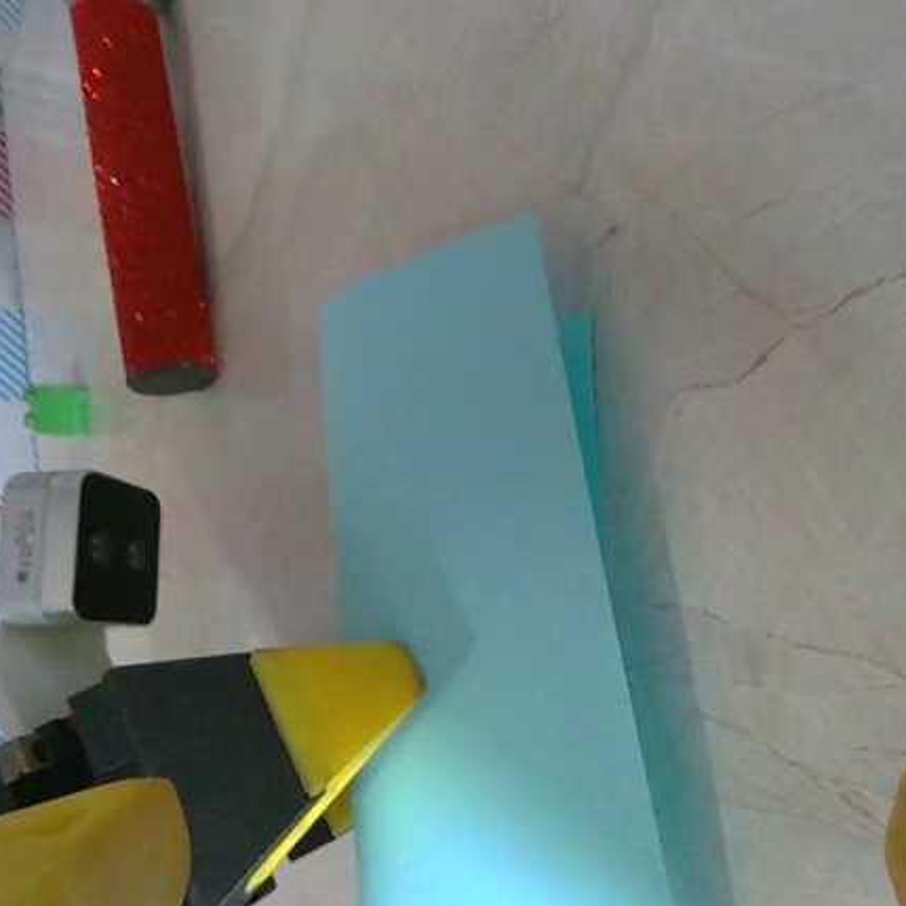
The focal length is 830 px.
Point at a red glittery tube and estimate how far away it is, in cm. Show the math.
Position in the image: (163, 314)
Opposite edges: (100, 201), (185, 187)
Size in pixels = √((185 − 100)² + (201 − 187)²) = 86 px
Actual size ≈ 3.7 cm
Distance from the camera = focal length × actual size ÷ size in pixels = 830 × 3.7 ÷ 86 = 35.7 cm
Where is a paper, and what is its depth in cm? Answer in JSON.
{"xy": [510, 854], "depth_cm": 20.3}
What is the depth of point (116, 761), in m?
0.182
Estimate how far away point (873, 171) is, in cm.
15.5
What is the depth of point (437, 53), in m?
0.250
